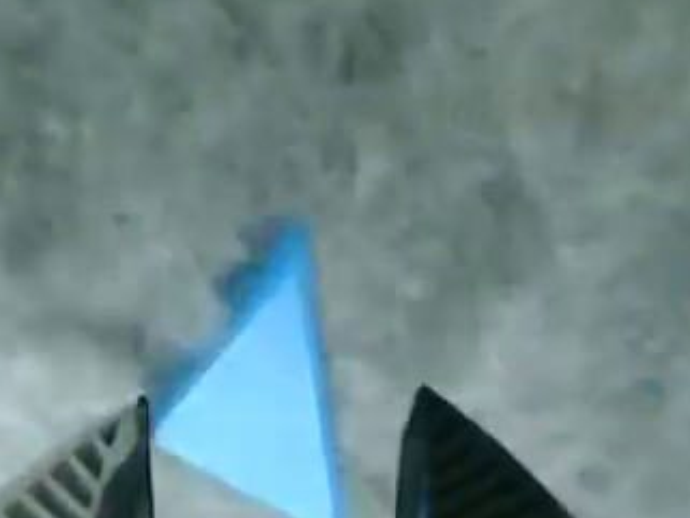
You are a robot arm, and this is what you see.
How far into the scene is the light blue triangle at [261, 394], counting from the camera (cm)?
Answer:
12.3 cm
What's the depth to pixel [360, 241] (cm)?
Answer:
12.1 cm
What's the camera depth reading for pixel [160, 121] (cm)?
Answer:
11.1 cm
Determine whether pixel [138, 173] or pixel [688, 456] is closer to the camera.
Answer:
Pixel [138, 173]
